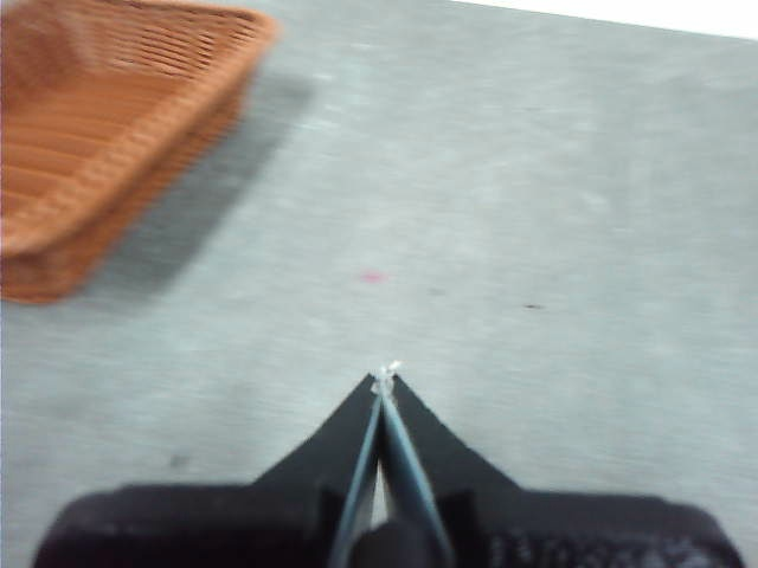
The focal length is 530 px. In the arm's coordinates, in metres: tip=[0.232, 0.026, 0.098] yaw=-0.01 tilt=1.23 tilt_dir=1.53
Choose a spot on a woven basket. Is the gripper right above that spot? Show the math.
Woven basket: pixel (122, 88)
Spot straight below the gripper: (358, 546)
Error right in the picture ≈ -0.197 m
Error up in the picture ≈ 0.321 m
Picture right, in the arm's axes = (cos(yaw), sin(yaw)) = (cos(-0.01), sin(-0.01)) = (1.000, -0.010)
Picture up, in the arm's axes = (-sin(yaw), cos(yaw)) = (0.010, 1.000)
Move = error right × picture right + error up × picture up = -0.197 × (1.000, -0.010) + 0.321 × (0.010, 1.000) = (-0.194, 0.323) m
Target = tip + move = (0.232, 0.026) + (-0.194, 0.323) = (0.038, 0.349) m
Length of the move = √((-0.194)² + 0.323²) = 0.377 m
Lined up (within 0.02 m)? 0.377 ≥ 0.02, so no
